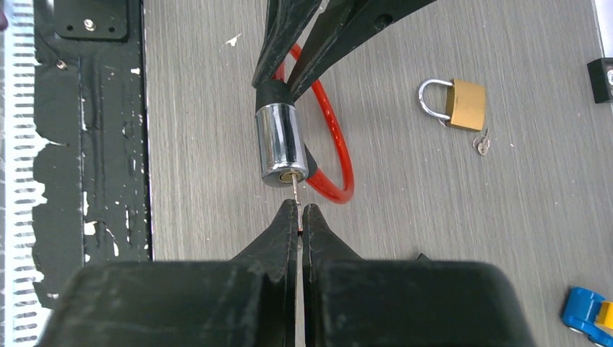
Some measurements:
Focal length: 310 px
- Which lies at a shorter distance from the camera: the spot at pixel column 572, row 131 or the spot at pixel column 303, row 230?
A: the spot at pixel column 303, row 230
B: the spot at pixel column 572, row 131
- A: the spot at pixel column 303, row 230
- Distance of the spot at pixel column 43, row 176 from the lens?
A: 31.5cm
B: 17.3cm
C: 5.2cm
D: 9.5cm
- A: 31.5cm
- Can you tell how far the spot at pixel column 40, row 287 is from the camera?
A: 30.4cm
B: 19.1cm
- A: 30.4cm
